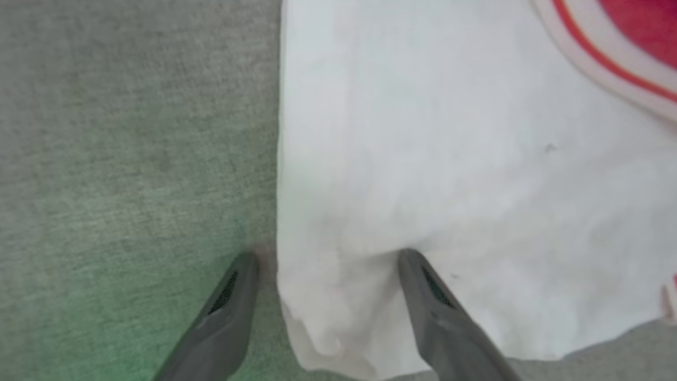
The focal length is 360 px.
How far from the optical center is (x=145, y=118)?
3.23 inches

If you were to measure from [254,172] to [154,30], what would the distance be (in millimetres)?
40

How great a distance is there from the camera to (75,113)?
0.080m

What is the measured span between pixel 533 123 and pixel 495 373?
0.240 feet

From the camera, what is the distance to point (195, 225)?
0.082 meters

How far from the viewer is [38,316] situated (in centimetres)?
7.7

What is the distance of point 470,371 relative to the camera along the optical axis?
64 mm

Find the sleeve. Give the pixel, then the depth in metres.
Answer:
(486, 138), 0.103 metres

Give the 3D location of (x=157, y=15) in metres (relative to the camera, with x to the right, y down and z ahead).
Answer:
(-0.043, -0.041, 0.084)

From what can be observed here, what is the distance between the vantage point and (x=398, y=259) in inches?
3.84

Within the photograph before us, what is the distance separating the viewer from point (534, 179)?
0.106m

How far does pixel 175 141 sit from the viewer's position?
0.083 meters

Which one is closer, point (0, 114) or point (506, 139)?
point (0, 114)

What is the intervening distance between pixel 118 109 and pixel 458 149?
0.087 metres

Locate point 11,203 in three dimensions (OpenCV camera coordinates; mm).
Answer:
(-74, 3, 77)

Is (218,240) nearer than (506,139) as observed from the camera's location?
Yes

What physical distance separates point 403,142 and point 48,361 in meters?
0.102

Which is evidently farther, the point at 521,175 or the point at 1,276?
the point at 521,175
